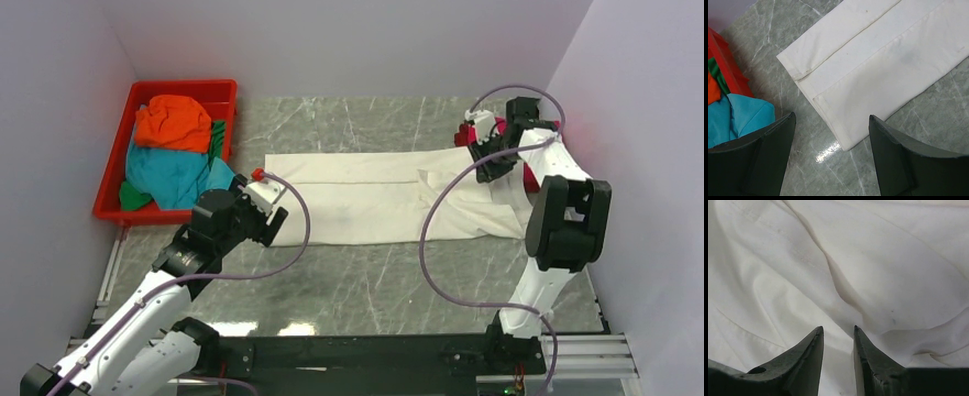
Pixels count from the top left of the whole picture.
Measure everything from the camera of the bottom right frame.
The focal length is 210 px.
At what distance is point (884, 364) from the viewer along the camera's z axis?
81 mm

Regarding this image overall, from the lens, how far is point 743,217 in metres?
0.164

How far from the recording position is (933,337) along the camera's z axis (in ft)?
0.504

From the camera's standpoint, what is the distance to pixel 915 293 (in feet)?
0.464

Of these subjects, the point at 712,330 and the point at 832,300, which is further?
the point at 712,330

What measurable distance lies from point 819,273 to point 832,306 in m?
0.027

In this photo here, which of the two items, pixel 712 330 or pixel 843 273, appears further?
pixel 712 330

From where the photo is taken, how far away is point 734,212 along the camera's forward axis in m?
0.164

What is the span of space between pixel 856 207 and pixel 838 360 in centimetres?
13.0

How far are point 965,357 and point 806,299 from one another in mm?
136

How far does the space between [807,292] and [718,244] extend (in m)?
0.084

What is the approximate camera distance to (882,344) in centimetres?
17.7

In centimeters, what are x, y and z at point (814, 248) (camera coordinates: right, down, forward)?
(-1.8, -3.7, 16.3)

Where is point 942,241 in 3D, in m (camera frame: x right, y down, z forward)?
(0.065, -0.036, 0.132)

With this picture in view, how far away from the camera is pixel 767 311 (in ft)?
0.644

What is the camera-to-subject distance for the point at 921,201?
134mm

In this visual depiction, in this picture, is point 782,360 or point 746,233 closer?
point 782,360

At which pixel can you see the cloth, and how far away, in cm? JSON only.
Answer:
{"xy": [838, 331], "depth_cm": 18.8}
